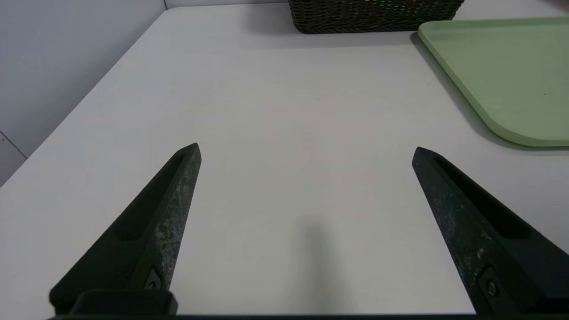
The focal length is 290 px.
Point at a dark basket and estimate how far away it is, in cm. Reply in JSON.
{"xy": [321, 16], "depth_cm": 40.8}
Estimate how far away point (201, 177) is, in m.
0.235
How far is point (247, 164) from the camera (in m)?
0.243
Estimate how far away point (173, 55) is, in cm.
40.3
